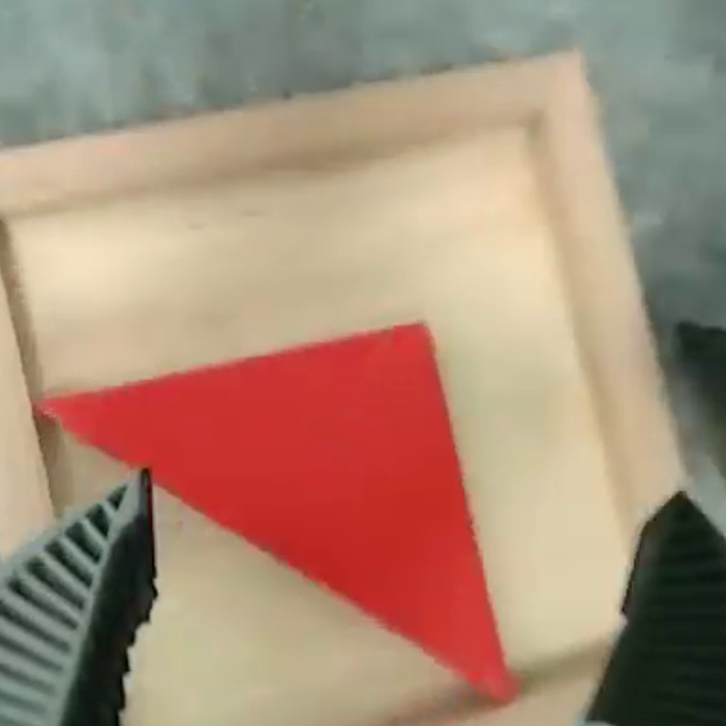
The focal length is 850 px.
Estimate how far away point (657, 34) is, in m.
0.17
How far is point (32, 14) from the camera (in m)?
0.15
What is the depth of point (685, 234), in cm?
16.8
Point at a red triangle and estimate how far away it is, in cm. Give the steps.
Pixel: (339, 459)
Edge pixels: (274, 555), (419, 324)
Apparent size = sqrt((419 - 274)**2 + (555 - 324)**2) = 273 px
Real size ~ 4.7 cm
Depth = focal length * real size / apparent size = 850 * 4.7 / 273 = 14.6 cm
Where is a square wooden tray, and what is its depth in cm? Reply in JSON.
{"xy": [243, 121], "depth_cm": 14.6}
